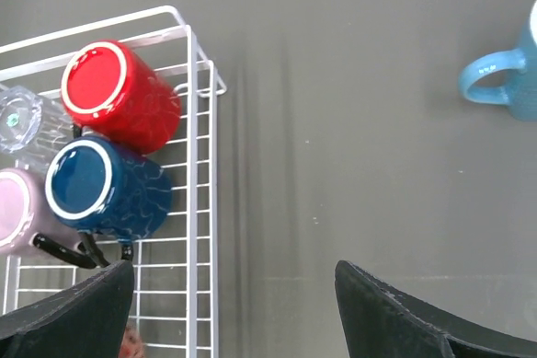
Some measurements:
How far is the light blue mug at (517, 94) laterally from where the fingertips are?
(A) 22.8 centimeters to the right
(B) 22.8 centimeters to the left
A
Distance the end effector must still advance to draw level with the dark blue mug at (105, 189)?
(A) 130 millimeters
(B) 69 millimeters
A
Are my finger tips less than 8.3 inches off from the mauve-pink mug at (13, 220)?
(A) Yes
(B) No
B
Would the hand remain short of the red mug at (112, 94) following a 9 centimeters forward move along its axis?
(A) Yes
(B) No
A
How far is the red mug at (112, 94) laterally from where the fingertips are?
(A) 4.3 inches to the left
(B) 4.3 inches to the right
A
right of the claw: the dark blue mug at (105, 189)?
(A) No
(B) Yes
A
